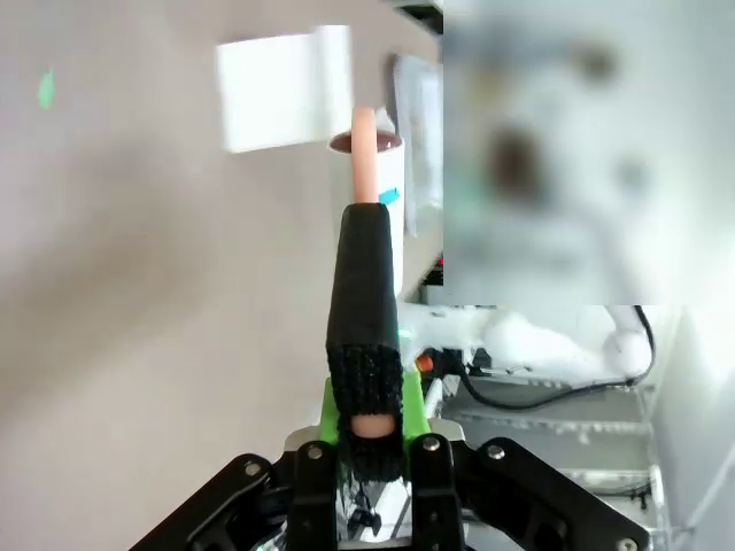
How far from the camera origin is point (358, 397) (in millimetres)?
115

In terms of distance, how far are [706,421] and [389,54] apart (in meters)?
3.29

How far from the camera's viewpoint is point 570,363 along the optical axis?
3.226ft

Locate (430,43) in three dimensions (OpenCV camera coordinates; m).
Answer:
(0.136, -0.642, 0.911)

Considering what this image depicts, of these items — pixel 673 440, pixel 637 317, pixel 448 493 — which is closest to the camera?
pixel 448 493

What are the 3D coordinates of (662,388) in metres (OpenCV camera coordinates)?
(2.897, 0.937, 3.437)

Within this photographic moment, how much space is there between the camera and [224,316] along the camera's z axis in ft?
1.21

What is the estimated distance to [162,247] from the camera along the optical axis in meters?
0.29

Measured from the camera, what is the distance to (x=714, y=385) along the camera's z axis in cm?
231.1

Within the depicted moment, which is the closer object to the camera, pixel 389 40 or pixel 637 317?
pixel 389 40

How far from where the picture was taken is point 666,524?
7.871ft

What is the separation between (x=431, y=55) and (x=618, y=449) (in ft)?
12.24

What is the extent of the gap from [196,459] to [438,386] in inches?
46.64

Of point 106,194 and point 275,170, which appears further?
point 275,170

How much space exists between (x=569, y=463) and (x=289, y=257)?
367.8 cm

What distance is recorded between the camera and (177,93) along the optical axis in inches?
10.83

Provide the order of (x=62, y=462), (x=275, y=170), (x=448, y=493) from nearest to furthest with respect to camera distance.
(x=448, y=493), (x=62, y=462), (x=275, y=170)

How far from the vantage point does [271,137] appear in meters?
0.35

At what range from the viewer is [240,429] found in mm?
400

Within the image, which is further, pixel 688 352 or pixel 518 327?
pixel 688 352

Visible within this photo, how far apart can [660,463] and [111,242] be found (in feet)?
14.03

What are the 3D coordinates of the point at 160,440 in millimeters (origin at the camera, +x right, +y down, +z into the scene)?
(-179, 119, 297)

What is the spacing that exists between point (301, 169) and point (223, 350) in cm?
22.6
